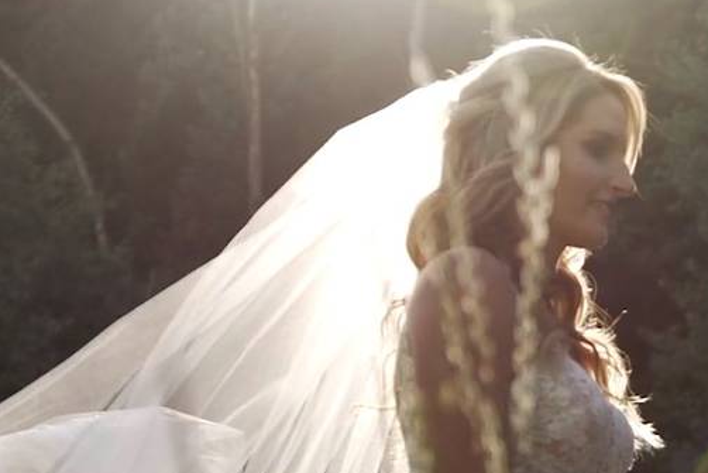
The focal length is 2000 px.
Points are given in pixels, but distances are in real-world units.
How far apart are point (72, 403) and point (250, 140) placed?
2320 cm

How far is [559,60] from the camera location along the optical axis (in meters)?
3.09

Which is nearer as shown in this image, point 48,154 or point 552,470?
point 552,470

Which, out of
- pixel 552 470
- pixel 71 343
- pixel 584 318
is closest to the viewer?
pixel 552 470

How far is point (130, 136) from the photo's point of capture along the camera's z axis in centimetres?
2887

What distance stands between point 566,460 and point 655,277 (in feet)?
62.9

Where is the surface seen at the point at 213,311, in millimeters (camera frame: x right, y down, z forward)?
(-248, 132, 3554)

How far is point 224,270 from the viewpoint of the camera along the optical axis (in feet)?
12.0

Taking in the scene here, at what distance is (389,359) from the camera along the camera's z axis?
3.43 metres

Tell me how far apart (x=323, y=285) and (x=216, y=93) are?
2353 centimetres

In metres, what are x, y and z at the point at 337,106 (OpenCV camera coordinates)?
(-0.21, -1.71, 26.45)

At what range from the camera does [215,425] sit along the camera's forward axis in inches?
123

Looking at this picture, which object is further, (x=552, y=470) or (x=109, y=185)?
(x=109, y=185)

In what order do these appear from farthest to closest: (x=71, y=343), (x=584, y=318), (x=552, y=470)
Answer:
(x=71, y=343)
(x=584, y=318)
(x=552, y=470)

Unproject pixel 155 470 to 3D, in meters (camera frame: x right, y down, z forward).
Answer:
(-0.28, 0.33, 2.86)

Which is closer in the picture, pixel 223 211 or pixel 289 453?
pixel 289 453

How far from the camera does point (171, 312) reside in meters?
3.66

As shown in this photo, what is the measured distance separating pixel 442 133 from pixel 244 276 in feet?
1.48

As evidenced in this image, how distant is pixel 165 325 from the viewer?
3.60 m

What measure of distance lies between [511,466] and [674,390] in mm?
18102

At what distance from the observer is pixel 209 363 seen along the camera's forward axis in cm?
347

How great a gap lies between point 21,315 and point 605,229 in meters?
22.8

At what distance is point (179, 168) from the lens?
2824 cm
